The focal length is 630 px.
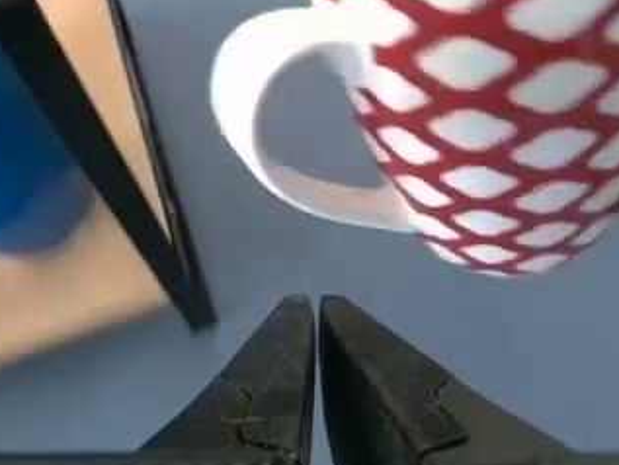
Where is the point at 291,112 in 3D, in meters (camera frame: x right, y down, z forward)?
(-0.009, -0.057, 0.298)

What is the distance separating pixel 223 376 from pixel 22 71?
0.079 metres

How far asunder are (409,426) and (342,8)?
76mm

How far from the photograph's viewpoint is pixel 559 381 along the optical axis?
227mm

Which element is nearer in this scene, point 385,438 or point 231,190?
point 385,438

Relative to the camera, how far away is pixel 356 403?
79 mm

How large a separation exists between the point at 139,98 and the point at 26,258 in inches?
3.78

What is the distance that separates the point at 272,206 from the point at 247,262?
2.9cm

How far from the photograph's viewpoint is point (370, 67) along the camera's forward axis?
0.119 meters

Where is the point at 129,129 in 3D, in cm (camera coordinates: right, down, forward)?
(-7.4, -4.2, 25.5)

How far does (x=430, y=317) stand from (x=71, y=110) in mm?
158

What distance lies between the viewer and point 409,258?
0.255m

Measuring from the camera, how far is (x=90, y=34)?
0.283 m

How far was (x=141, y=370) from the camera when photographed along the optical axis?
0.247 meters

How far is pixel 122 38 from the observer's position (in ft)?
0.974

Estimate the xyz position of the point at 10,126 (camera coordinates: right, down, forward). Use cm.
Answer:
(-8.4, -3.0, 17.0)

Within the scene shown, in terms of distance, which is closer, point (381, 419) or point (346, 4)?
point (381, 419)

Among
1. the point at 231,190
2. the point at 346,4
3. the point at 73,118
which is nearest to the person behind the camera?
the point at 346,4

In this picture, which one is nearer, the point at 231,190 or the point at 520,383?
the point at 520,383

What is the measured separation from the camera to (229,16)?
334mm

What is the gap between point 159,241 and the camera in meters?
0.191

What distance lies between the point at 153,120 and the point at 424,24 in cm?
22.0

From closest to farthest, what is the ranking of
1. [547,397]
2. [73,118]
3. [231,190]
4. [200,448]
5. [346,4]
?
[200,448] < [346,4] < [73,118] < [547,397] < [231,190]
